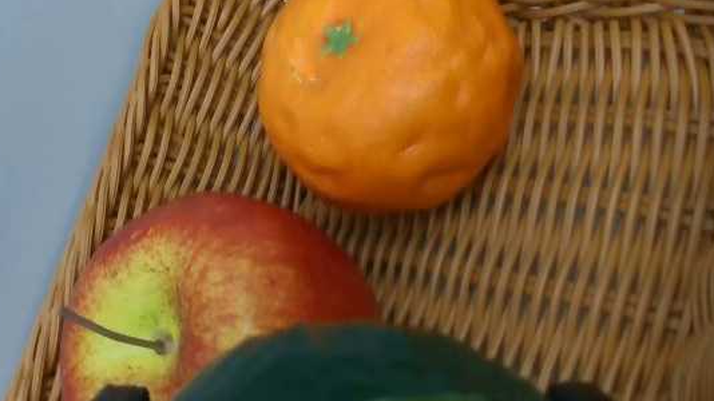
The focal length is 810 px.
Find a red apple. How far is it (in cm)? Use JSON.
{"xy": [201, 290], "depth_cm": 17.0}
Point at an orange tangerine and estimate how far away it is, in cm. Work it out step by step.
Location: (389, 75)
Opposite edges: (262, 49), (513, 106)
Apparent size = sqrt((513 - 262)^2 + (106 - 49)^2) = 257 px
Actual size: about 6.3 cm
Depth = focal length * actual size / apparent size = 810 * 6.3 / 257 = 19.9 cm
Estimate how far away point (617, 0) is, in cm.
21.0
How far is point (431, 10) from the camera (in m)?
0.183
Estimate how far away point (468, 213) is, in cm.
21.8
